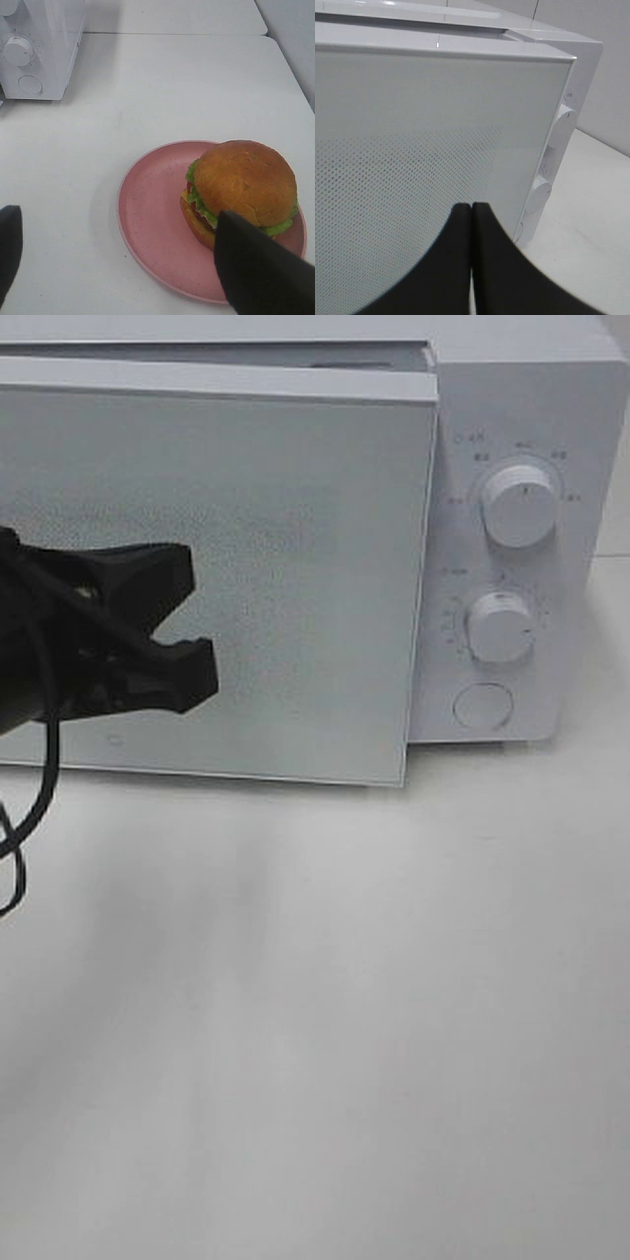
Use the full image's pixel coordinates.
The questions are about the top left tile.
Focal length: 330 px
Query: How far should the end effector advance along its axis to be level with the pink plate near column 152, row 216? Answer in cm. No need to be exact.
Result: 23
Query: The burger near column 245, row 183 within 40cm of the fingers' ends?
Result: Yes.
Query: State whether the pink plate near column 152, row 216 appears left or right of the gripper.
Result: right
